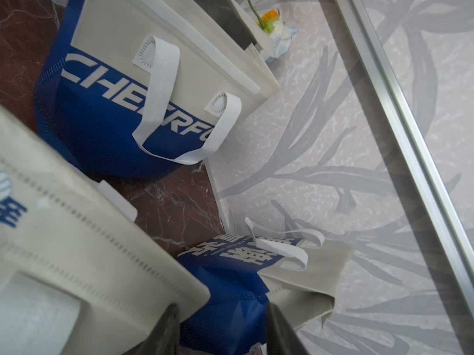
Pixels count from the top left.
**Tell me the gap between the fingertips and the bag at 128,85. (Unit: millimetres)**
210 millimetres

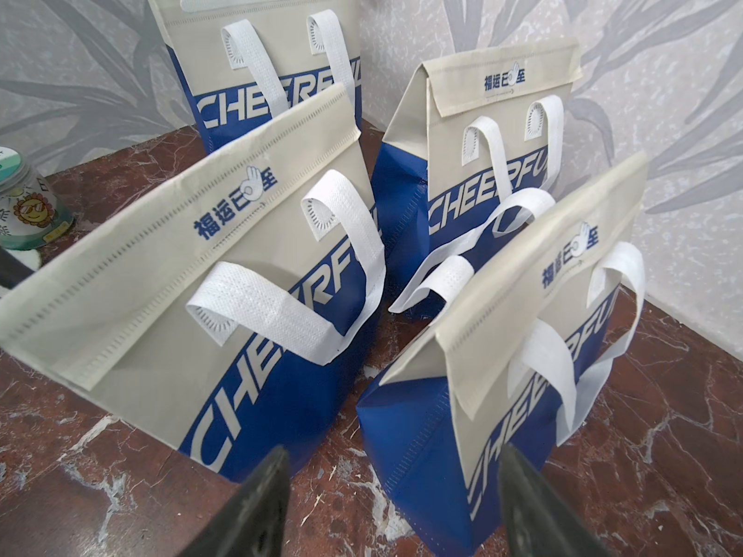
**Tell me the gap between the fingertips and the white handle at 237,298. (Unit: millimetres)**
104 millimetres

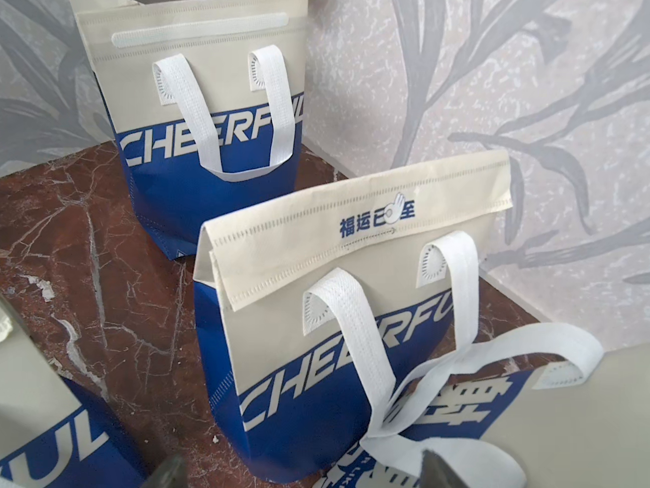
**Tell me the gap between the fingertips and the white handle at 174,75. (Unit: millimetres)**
303 millimetres

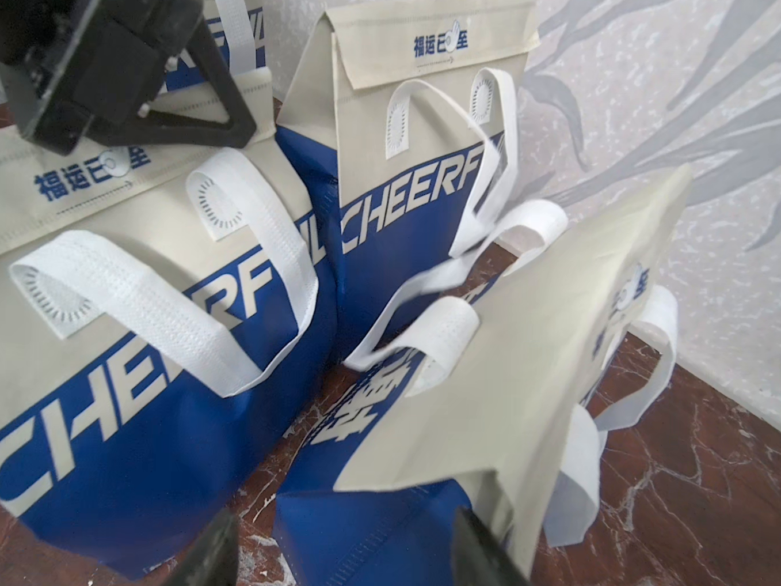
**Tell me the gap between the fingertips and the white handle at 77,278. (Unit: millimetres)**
127 millimetres

